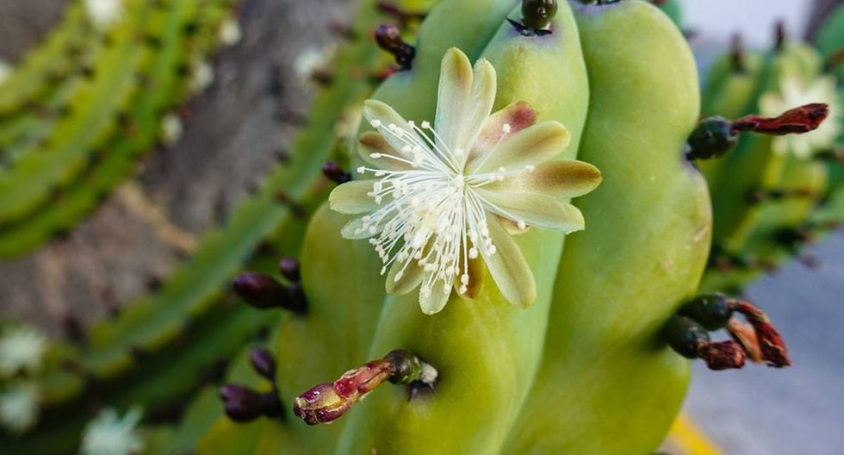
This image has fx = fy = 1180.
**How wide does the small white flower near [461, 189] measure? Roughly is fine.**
3 cm

